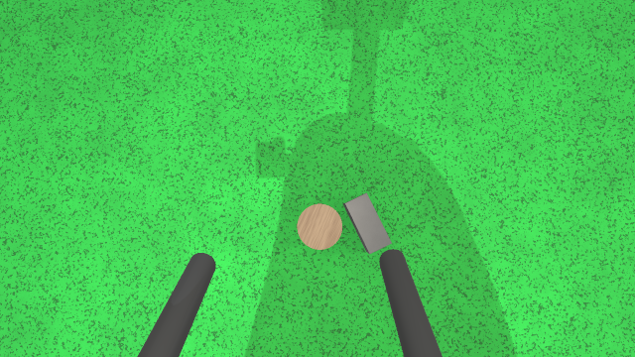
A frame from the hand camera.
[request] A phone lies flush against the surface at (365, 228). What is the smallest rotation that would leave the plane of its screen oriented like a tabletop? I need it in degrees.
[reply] approximately 1 degree
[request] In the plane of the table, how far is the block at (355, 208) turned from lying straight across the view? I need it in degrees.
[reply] approximately 64 degrees
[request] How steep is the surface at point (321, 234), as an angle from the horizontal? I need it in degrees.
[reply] approximately 0 degrees
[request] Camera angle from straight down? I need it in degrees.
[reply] approximately 7 degrees
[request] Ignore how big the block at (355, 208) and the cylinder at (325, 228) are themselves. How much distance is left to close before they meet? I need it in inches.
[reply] approximately 0.5 inches
